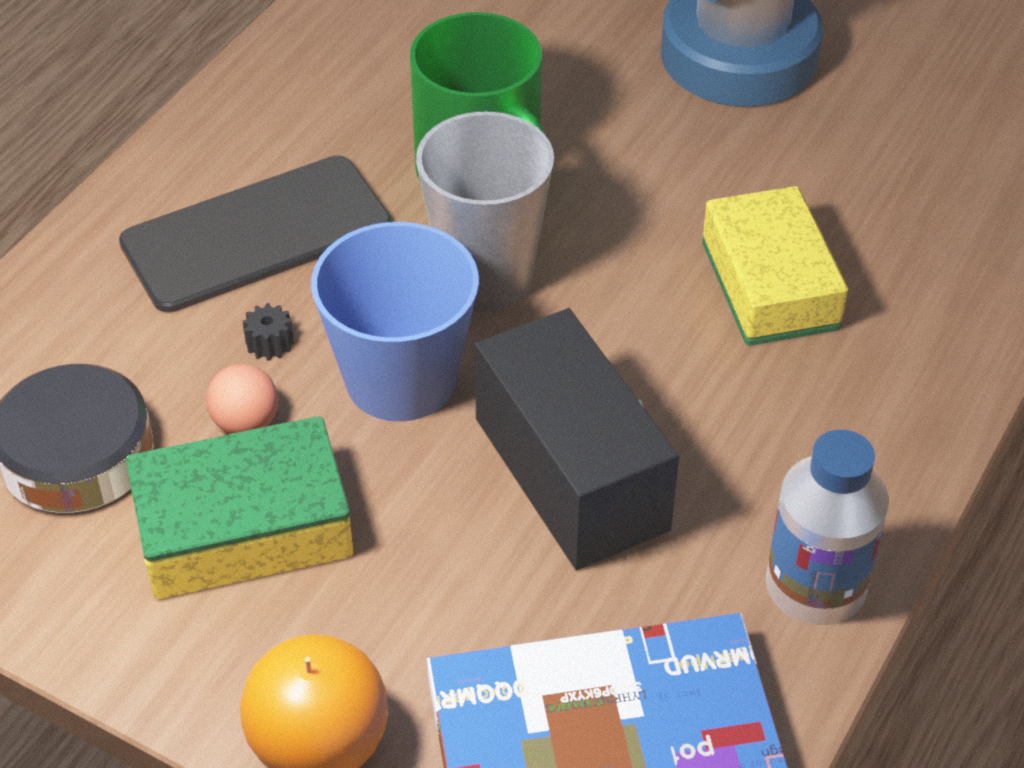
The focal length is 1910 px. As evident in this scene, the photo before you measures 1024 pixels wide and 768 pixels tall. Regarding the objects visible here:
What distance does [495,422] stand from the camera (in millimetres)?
1047

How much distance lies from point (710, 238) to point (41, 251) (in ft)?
1.340

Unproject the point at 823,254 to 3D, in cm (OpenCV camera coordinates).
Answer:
(18.2, -7.6, 111.7)

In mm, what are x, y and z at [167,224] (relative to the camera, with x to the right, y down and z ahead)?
(-212, -98, 1172)

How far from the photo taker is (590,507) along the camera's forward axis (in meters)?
0.973

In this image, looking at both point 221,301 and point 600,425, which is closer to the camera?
point 600,425

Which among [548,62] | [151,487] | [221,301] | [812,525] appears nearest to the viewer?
[812,525]

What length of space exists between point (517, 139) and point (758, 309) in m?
0.171

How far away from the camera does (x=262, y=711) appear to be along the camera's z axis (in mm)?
890

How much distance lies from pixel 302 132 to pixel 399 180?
7.9cm

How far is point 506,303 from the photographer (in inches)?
44.60

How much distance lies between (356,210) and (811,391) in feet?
0.994

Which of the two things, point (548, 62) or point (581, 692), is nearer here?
point (581, 692)

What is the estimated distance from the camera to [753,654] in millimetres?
953

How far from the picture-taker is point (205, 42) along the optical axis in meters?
2.285

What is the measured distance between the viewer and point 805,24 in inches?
49.62

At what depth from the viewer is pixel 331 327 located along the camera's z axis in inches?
40.29

